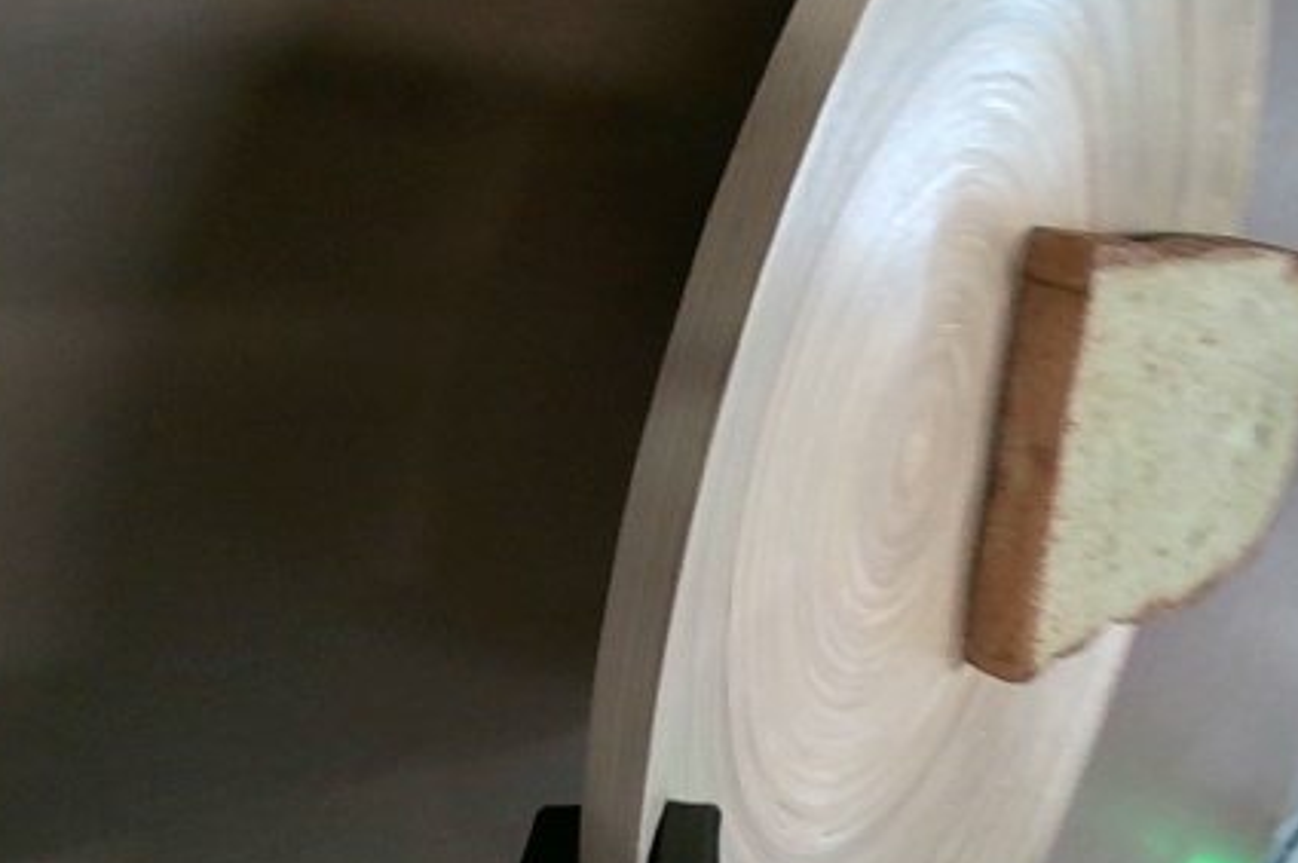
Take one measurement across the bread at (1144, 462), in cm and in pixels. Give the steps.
Physical span ~ 10.2 cm
Endpoints: (1118, 622), (1182, 232)
Span in pixels = sqrt((1182 - 1118)**2 + (622 - 232)**2) = 395 px
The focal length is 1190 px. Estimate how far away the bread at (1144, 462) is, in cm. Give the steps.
Distance from the camera = focal length * physical span / span in pixels = 1190 * 10.2 / 395 = 30.7 cm
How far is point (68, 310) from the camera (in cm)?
14.2
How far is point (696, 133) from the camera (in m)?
0.209
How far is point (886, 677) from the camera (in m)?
0.267
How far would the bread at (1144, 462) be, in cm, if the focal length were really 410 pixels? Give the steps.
Distance from the camera = focal length * physical span / span in pixels = 410 * 10.2 / 395 = 10.6 cm
